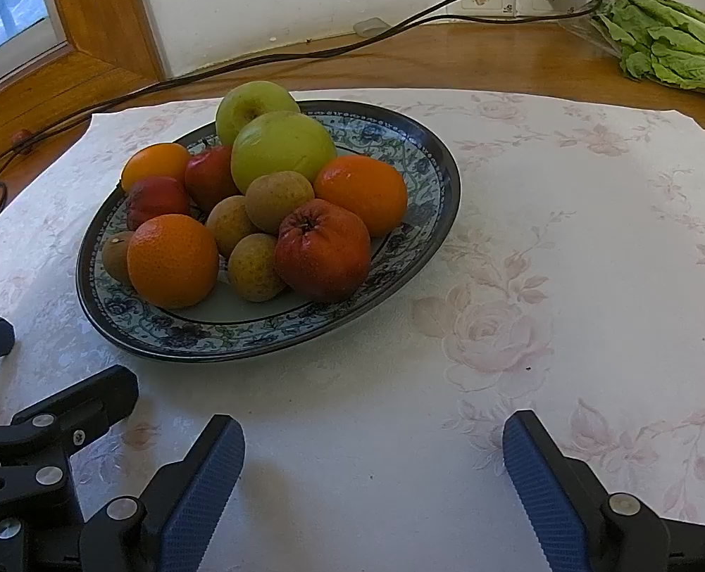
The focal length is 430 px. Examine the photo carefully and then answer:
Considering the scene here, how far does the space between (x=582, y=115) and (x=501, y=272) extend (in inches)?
6.55

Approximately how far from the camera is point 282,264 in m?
0.139

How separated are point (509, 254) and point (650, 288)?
61 mm

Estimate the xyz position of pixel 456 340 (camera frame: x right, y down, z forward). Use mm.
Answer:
(35, 18, 143)

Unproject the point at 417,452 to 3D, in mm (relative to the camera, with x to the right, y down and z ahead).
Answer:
(19, 49, 119)

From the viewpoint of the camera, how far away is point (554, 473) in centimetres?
7.9

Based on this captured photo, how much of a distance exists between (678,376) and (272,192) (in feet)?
0.518

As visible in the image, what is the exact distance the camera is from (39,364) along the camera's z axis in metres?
0.160

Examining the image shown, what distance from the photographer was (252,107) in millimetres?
195

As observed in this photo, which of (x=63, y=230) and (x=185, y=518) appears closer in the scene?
(x=185, y=518)

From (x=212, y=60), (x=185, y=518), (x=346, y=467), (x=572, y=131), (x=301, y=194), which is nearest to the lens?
(x=185, y=518)

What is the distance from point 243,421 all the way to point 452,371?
2.74 inches

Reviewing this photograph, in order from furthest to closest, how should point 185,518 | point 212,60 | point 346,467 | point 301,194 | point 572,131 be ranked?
point 212,60, point 572,131, point 301,194, point 346,467, point 185,518

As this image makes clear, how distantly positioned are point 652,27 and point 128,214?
46.8 centimetres

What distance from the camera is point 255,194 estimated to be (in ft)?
0.505

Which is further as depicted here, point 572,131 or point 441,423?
point 572,131

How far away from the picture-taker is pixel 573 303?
0.147m

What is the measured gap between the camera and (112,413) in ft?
0.418

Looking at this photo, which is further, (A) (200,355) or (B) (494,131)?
(B) (494,131)

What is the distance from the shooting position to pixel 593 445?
11.0 centimetres

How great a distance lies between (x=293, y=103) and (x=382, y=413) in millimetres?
153

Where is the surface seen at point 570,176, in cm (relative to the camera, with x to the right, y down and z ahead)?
(11.0, -5.8, 19.8)

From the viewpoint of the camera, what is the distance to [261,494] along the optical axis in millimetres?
116
